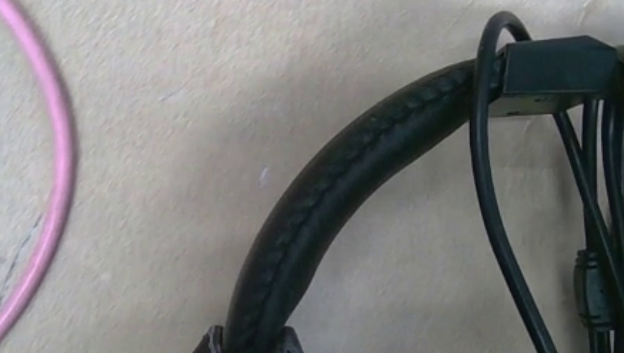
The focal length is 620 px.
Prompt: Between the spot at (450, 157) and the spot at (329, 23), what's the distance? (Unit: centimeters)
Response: Around 4.8 centimetres

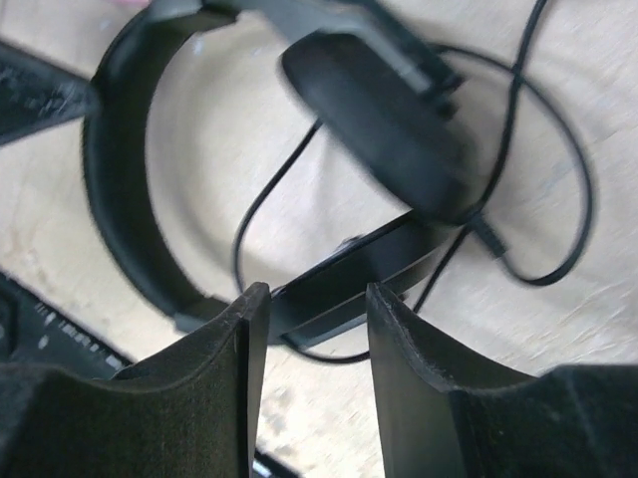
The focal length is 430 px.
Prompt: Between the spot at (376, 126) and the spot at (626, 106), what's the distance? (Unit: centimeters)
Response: Around 10.0 centimetres

